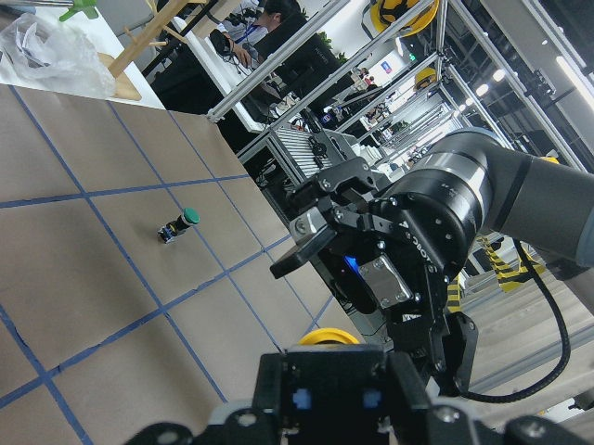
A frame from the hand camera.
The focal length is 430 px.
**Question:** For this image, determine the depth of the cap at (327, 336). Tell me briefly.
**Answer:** From the lens, the cap at (327, 336) is about 8.4 inches away.

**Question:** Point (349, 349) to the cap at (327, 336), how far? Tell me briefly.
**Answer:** A string stretched from point (349, 349) to the cap at (327, 336) would measure 3.0 inches.

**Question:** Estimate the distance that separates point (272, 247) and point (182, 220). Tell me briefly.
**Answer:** Point (182, 220) lies at a distance from point (272, 247) of about 17.2 inches.

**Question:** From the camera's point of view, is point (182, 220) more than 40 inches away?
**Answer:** nope

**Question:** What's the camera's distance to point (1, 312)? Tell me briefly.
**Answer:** The z-distance from the camera to point (1, 312) is 20.1 inches.

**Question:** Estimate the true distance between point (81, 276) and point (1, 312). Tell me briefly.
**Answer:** The straight-line distance between point (81, 276) and point (1, 312) is 5.2 inches.

